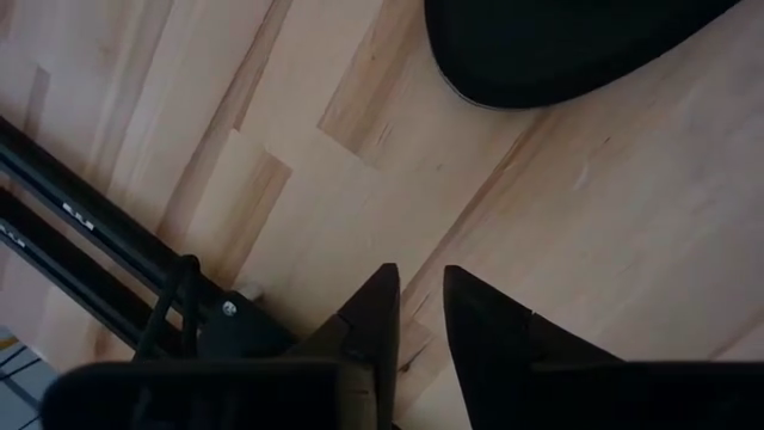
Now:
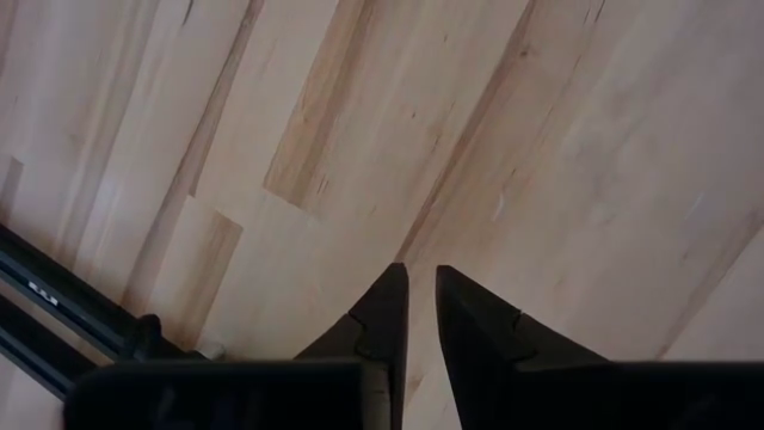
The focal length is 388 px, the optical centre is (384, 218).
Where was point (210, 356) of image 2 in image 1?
[249, 296]
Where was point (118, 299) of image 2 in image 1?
[154, 228]
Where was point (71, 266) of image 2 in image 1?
[104, 191]
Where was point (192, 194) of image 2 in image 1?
[237, 128]
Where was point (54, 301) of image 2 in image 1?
[89, 225]
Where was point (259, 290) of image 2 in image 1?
[305, 236]
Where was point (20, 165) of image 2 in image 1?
[47, 75]
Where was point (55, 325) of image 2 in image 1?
[89, 248]
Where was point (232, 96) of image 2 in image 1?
[290, 19]
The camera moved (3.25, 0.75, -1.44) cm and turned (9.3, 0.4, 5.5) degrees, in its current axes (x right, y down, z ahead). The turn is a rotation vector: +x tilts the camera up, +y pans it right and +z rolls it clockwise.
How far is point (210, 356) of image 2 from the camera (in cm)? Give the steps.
Match in image 1: (249, 296)
Lens distortion: small
Corrected for the turn = (249, 296) rotated by (-9.3, -0.4, -5.5) degrees = (251, 378)
Shift in x = 251 − 210 = 41 px
Pixels from centre = 251 − 384 = -133 px
Depth = (focal length × move right − pixels from centre × move ahead) ÷ shift = (388 × 3.25 − (-133) × (-1.44)) ÷ 41 = (1261 − 191.52) ÷ 41 = 1069.48 ÷ 41 = 26.1 cm
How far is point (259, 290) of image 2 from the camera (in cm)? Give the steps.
Match in image 1: (305, 236)
Lens distortion: small
Corrected for the turn = (305, 236) rotated by (-9.3, -0.4, -5.5) degrees = (306, 308)
Shift in x = 306 − 259 = 47 px
Pixels from centre = 306 − 384 = -78 px
Depth = (focal length × move right − pixels from centre × move ahead) ÷ shift = (388 × 3.25 − (-78) × (-1.44)) ÷ 47 = (1261 − 112.32) ÷ 47 = 1148.68 ÷ 47 = 24.4 cm
